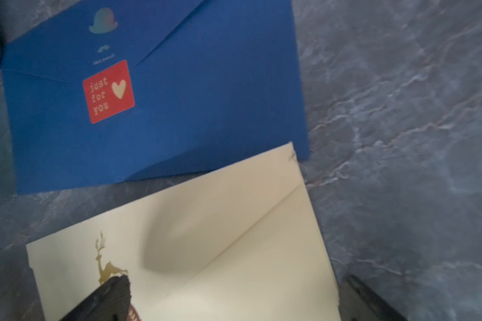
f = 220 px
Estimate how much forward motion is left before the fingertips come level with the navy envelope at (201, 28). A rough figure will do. Around 0.07 metres.
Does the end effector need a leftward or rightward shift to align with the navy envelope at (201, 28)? Left.
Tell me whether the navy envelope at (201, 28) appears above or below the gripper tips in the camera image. Above.
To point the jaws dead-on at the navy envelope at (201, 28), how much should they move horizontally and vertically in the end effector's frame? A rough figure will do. Left: 0.02 metres; up: 0.09 metres.
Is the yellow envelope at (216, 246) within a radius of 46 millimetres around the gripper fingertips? Yes.
